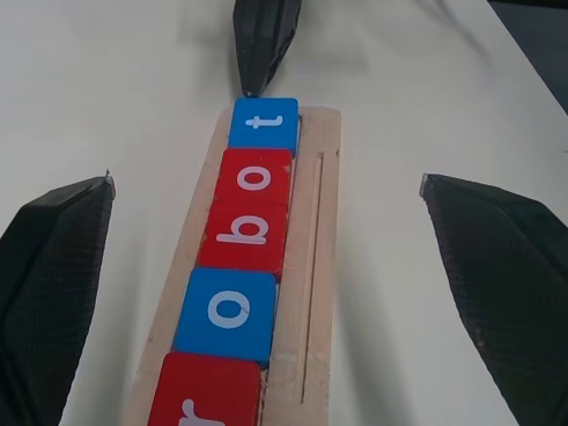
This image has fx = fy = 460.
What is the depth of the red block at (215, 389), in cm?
11.6
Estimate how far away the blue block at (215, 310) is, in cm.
13.0
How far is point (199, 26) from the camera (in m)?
0.305
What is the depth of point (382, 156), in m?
0.200
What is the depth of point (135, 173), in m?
0.210
